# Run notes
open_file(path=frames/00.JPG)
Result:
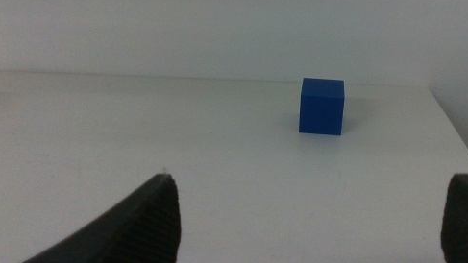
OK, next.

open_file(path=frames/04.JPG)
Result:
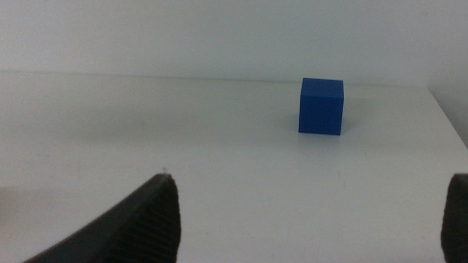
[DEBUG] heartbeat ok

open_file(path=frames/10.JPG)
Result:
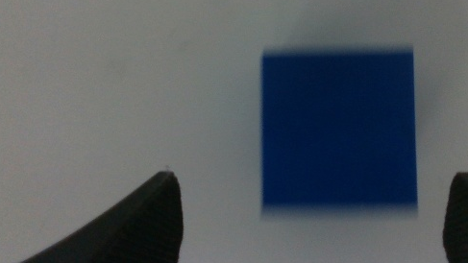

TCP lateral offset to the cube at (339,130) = right by 0.010 m
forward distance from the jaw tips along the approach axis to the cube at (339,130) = 0.024 m
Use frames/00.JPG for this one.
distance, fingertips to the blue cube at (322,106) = 0.381 m
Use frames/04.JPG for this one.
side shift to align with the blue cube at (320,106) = right by 0.030 m
